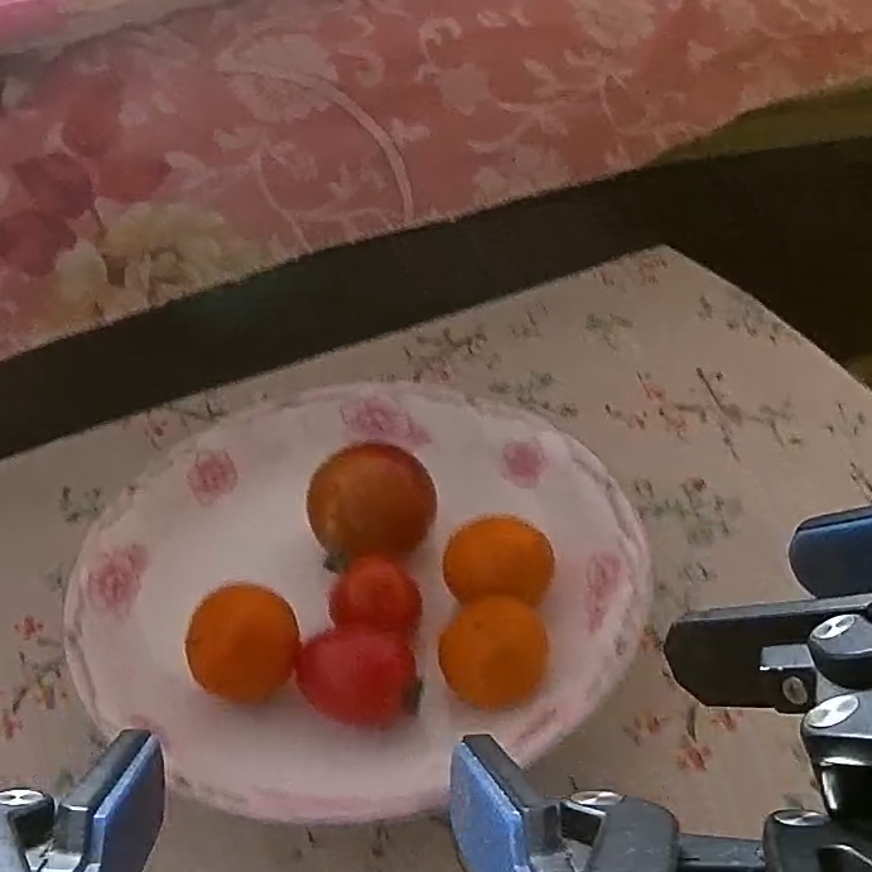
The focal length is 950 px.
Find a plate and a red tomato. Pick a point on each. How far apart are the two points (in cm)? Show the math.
Plate: pixel (221, 512), depth ≈ 34.1 cm
Red tomato: pixel (353, 673), depth ≈ 26.3 cm
Difference in the image plane ≈ 6.5 cm
Depth difference = 34.1 - 26.3 = 7.8 cm
Distance = √(difference in the image plane² + depth difference²) = √(6.5² + 7.8²) = 10.2 cm
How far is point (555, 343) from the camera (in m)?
0.412
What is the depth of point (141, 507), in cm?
32.9
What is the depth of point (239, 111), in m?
0.362
